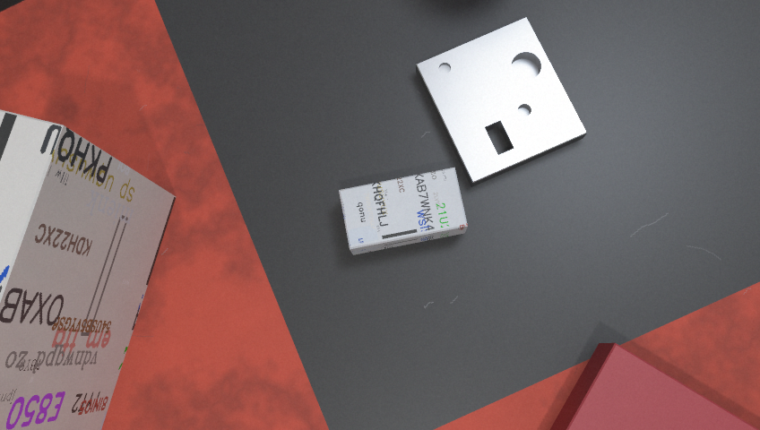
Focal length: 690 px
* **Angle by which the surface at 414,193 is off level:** 0°
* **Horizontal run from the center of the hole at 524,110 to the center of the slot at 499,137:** 0.9 in
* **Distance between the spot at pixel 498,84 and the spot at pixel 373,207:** 4.0 in
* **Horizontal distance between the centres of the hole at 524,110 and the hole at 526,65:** 1.0 in
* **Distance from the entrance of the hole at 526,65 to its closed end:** 0.4 in
